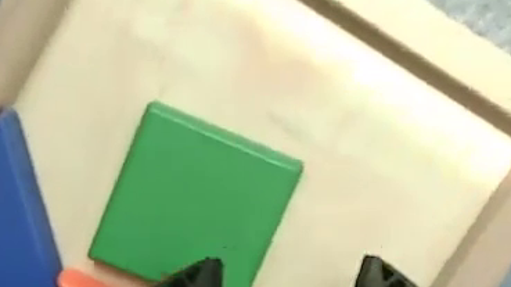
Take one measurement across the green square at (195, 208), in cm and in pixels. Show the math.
Physical span ≈ 3.5 cm
Edge pixels: (118, 177), (272, 240)
Span in the image = √((272 - 118)² + (240 - 177)²) = 166 px
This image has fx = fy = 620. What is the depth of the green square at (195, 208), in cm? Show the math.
Distance from the camera = focal length × physical span / span in the image = 620 × 3.5 / 166 = 13.1 cm
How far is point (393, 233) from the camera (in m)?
0.140
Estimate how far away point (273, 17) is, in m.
0.132
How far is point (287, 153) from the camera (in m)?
0.137
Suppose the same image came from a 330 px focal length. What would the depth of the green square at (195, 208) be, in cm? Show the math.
Distance from the camera = focal length × physical span / span in the image = 330 × 3.5 / 166 = 7.0 cm
